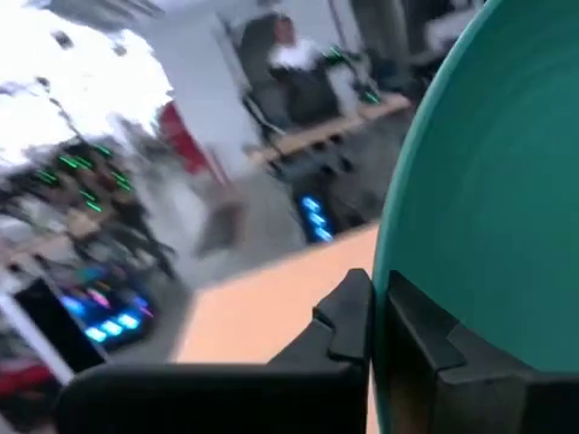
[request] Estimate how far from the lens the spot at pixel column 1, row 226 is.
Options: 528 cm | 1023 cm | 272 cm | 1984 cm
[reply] 272 cm
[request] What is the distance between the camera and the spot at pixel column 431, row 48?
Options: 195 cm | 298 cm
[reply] 298 cm
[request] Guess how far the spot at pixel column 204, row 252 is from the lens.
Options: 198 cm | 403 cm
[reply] 403 cm
